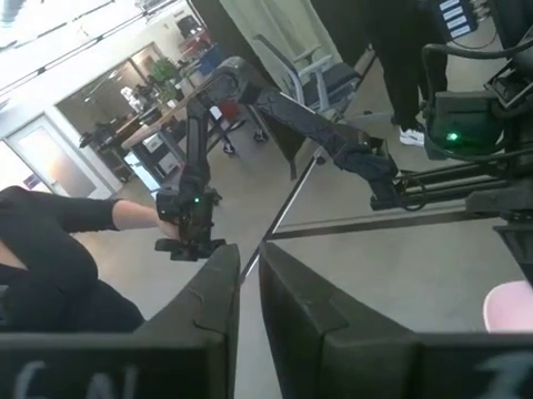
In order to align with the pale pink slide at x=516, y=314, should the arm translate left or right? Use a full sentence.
The pale pink slide at x=516, y=314 is positioned to the gripper's right.

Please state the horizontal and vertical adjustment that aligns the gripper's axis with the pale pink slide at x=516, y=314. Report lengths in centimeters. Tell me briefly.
The gripper should go 29.7 cm right and 18.7 cm down.

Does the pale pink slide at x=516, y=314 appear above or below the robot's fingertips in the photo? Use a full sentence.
The pale pink slide at x=516, y=314 appears below the robot's fingertips in the photo.

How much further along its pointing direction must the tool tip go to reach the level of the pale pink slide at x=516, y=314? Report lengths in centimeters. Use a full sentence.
Along the tool axis, the pale pink slide at x=516, y=314 sits beyond the tool tip by 20.7 cm.

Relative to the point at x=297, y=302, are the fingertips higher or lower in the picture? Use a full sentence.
The fingertips are higher in the picture.

